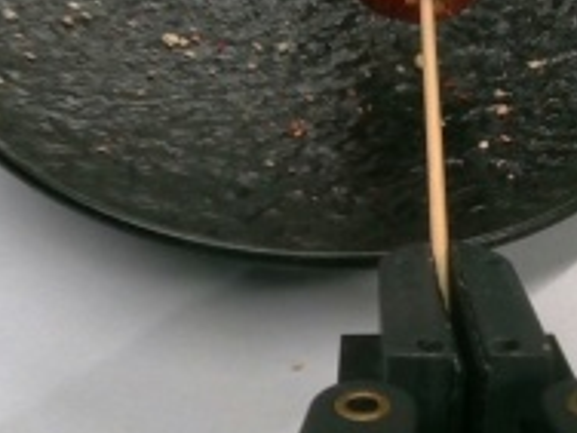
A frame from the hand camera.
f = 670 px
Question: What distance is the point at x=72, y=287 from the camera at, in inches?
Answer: 6.0 in

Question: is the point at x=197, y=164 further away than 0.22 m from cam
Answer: no

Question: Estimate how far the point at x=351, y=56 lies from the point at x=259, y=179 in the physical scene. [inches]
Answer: 1.9 in

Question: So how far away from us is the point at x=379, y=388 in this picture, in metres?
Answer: 0.073 m

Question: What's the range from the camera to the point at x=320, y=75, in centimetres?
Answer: 17.2 cm

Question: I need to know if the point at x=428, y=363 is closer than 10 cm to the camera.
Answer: yes

